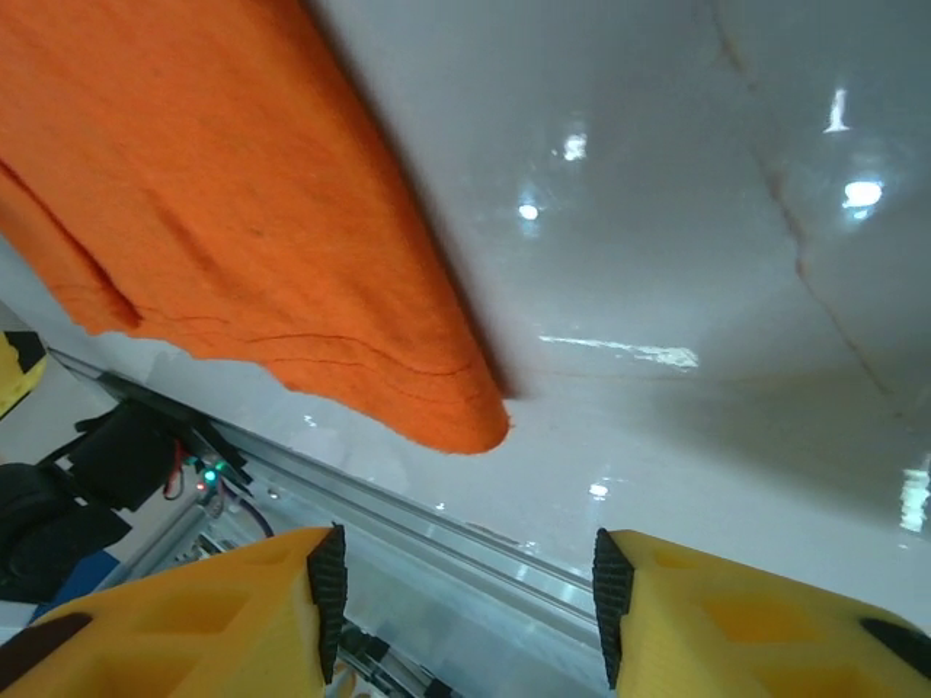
<question>my fingertips and the orange cloth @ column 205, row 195: how far apart in m? Round it.</question>
<answer>0.10</answer>
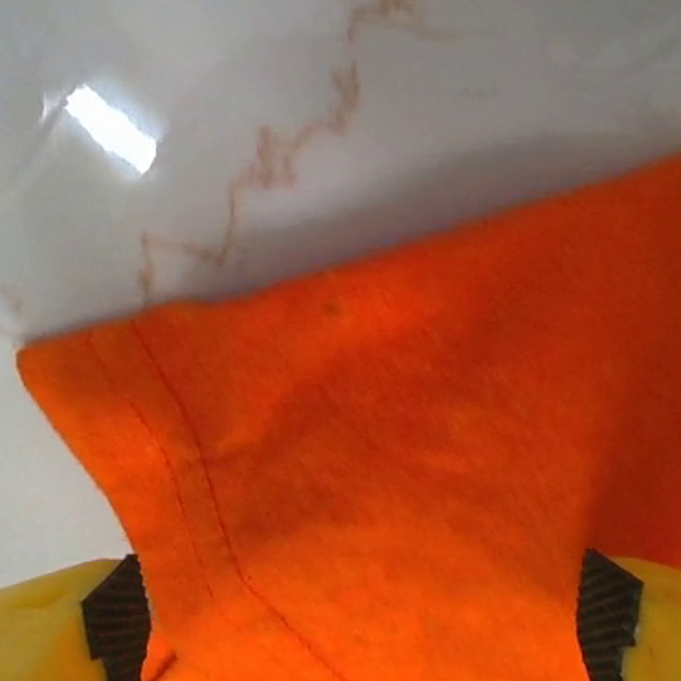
<question>my fingertips and the orange cloth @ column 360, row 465: how far apart in m? Round it.</question>
<answer>0.02</answer>
